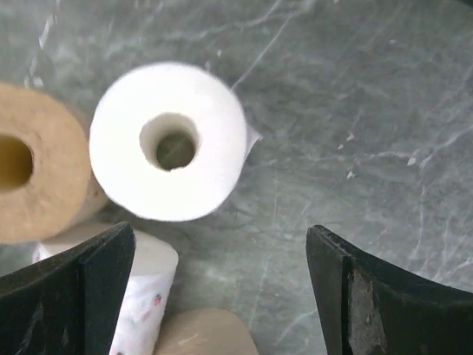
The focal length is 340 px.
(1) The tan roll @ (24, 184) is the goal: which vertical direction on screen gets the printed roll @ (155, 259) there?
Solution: Up.
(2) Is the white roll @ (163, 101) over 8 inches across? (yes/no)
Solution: No.
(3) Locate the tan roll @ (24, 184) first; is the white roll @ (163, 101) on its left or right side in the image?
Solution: Right.
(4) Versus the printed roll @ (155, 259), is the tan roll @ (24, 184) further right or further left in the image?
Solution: Left.
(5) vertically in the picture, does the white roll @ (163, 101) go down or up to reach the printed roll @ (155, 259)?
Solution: Down.
